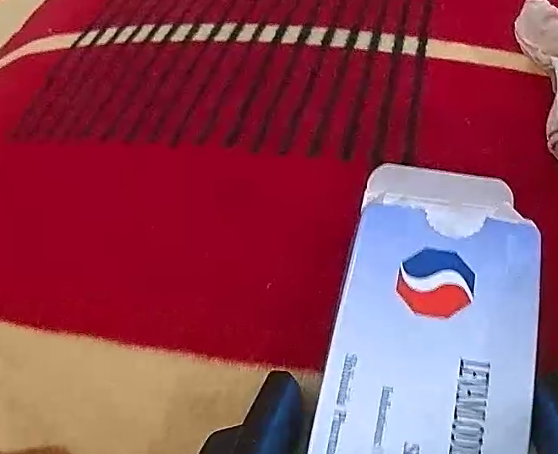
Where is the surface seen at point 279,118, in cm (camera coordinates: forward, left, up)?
(17.4, 0.1, 3.6)

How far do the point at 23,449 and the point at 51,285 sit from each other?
0.05 meters

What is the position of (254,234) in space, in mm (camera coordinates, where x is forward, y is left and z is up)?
(150, 7, -2)

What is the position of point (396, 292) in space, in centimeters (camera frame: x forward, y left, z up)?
(11.5, -2.6, -1.5)

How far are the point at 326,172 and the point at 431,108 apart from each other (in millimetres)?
45

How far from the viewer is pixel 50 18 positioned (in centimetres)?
24.6

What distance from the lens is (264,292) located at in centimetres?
14.0

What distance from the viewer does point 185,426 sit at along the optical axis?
12.2 centimetres

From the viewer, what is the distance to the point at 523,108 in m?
0.17

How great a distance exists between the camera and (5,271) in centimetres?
15.6

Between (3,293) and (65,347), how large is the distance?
33mm

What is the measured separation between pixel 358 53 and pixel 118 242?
11.0 cm

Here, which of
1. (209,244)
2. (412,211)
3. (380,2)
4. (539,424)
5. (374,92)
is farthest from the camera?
(380,2)

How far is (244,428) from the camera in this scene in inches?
3.88

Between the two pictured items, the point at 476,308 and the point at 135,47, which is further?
the point at 135,47

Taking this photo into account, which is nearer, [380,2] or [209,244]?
[209,244]

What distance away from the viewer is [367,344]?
4.29 inches

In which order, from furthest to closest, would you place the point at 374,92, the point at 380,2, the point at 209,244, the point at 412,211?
the point at 380,2 > the point at 374,92 > the point at 209,244 > the point at 412,211

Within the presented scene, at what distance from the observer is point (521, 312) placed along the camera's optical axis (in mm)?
108

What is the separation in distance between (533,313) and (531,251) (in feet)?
0.06

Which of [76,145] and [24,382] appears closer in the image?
[24,382]

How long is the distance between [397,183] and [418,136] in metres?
0.04

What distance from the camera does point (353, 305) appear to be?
11.4 centimetres
